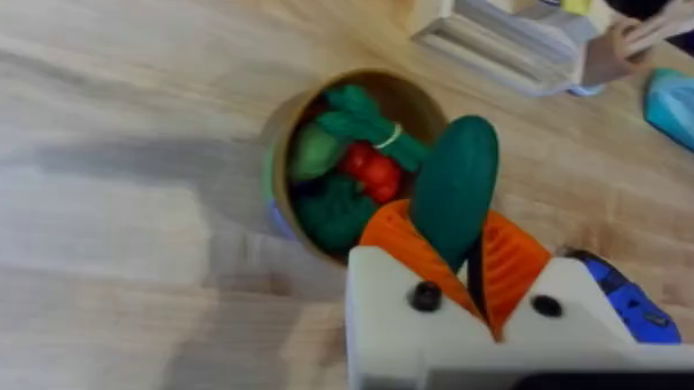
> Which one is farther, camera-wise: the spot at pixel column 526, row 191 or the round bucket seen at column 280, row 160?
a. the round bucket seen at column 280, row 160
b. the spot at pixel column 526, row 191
b. the spot at pixel column 526, row 191
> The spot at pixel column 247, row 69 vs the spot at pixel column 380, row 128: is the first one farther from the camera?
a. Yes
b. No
a. Yes
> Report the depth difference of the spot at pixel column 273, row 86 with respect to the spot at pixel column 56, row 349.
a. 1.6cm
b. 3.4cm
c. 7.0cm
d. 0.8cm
c. 7.0cm
